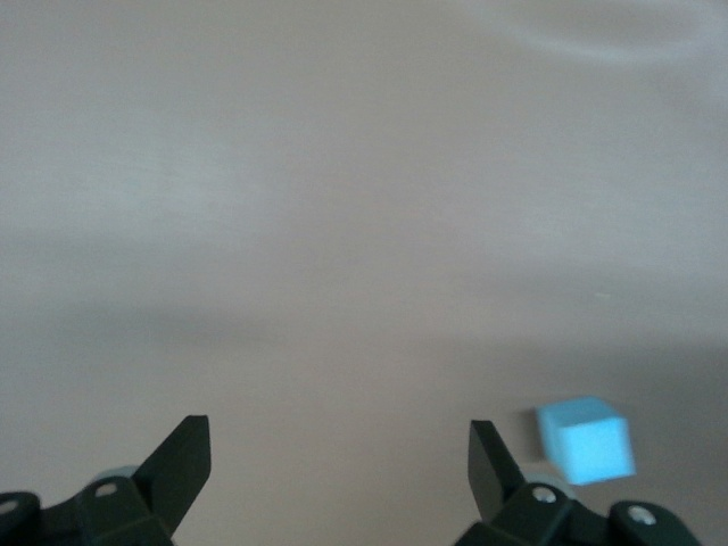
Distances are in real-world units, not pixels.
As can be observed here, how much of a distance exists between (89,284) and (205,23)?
0.304 metres

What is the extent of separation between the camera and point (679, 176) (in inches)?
17.94

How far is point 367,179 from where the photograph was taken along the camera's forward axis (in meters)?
0.462

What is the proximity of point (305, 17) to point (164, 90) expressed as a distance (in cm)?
16.5

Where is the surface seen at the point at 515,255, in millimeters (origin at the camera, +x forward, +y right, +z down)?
(466, 157, -24)

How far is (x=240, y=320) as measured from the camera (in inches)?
18.82

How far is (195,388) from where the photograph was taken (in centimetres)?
48.6

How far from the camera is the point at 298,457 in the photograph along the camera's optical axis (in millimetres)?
490

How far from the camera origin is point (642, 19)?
443mm

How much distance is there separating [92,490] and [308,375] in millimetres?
384

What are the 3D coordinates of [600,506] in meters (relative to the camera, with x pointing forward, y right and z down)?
(0.487, 0.259, 0.255)

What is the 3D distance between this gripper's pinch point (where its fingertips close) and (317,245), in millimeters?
323

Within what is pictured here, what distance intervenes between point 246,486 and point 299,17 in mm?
509

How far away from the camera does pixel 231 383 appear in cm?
48.4

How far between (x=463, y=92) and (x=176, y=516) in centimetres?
44.5

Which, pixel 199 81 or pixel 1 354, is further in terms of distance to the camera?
pixel 1 354

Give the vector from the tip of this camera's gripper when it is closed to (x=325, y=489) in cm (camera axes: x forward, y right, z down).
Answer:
(32.9, -3.6, 17.6)

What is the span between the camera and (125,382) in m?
0.487

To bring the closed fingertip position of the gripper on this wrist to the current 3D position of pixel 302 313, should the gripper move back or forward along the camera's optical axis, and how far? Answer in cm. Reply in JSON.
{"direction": "forward", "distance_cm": 31.2}

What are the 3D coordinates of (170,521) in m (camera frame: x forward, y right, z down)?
(0.132, -0.060, 0.074)

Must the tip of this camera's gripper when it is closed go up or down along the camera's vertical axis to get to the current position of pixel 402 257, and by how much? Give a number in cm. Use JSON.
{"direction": "up", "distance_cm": 8.4}

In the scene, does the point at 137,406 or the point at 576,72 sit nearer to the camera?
the point at 576,72

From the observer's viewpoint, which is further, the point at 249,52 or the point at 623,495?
the point at 623,495

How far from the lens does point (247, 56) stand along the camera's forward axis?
45.3 centimetres

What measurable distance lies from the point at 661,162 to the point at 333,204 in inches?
13.56
